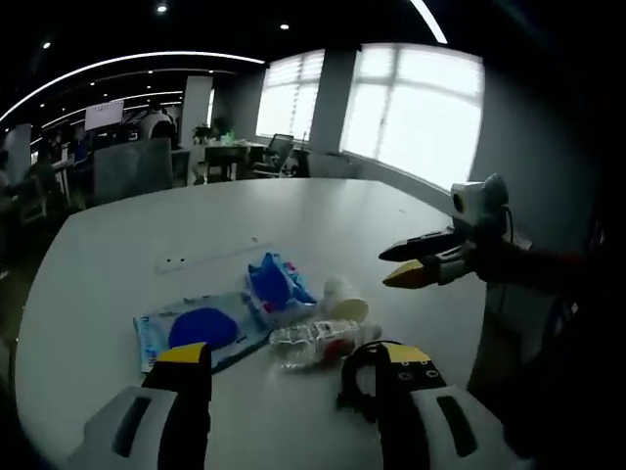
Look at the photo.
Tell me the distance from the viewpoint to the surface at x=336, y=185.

about 1043 mm

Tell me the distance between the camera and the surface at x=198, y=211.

about 625 mm

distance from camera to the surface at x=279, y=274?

about 384 mm

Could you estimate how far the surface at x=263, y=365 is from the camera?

about 263 mm

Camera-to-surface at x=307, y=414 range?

about 208 mm

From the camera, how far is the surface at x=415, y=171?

about 1892 mm

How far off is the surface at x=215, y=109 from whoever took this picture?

about 4024 mm

